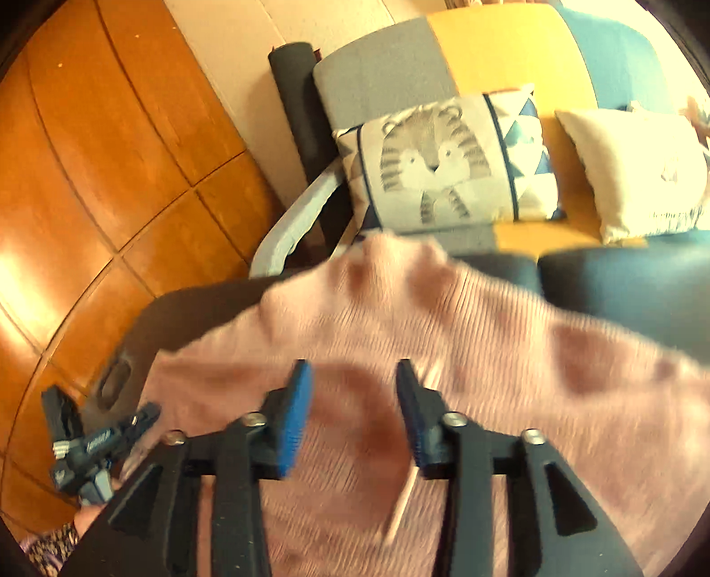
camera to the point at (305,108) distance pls 731 mm
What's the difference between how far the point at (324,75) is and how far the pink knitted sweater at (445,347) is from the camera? 451 mm
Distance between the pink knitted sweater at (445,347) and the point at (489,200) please 474 mm
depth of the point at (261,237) 1131 mm
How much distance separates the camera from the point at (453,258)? 252 mm
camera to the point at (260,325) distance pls 268 mm
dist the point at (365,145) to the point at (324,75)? 291 mm
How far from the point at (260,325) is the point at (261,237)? 950 mm
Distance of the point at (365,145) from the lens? 598 mm
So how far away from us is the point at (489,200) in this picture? 518 mm
